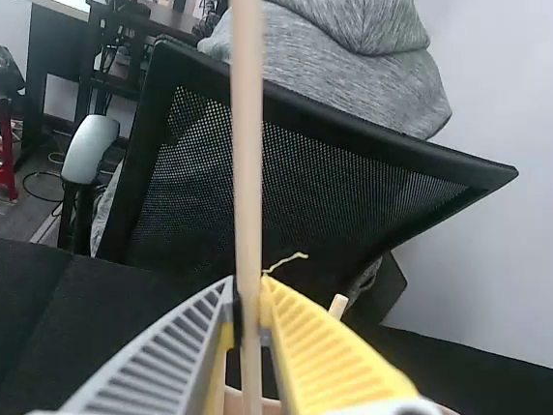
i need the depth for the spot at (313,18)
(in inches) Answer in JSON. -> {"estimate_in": 26.4}
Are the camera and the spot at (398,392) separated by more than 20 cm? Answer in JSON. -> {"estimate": false}
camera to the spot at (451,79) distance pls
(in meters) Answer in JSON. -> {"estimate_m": 1.307}
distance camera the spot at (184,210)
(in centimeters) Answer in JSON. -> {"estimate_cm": 55.9}
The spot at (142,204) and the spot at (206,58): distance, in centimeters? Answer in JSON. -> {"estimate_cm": 23.6}
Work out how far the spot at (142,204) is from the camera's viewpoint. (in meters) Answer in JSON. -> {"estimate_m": 0.559}
